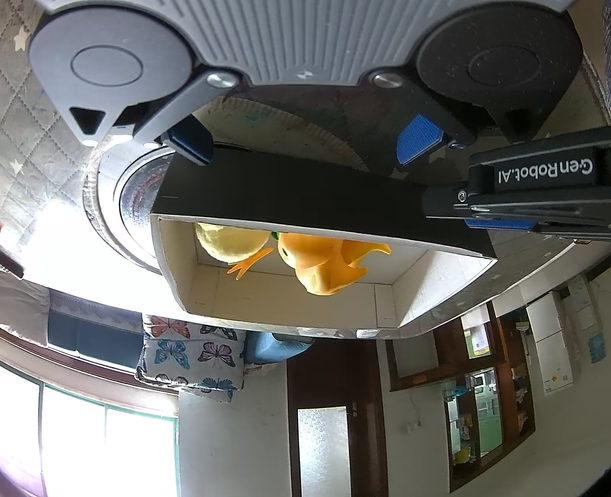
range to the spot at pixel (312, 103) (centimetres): 17.4
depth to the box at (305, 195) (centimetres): 18.8
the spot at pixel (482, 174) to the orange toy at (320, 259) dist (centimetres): 13.8
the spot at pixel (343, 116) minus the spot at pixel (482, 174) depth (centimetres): 10.4
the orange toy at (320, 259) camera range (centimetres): 20.3
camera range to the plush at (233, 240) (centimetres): 20.8
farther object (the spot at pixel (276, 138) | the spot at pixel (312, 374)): spot at pixel (312, 374)
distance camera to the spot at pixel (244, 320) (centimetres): 31.7
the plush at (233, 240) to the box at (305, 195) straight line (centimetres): 6.5
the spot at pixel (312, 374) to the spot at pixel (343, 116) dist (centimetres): 235.2
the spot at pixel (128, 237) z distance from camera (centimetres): 29.3
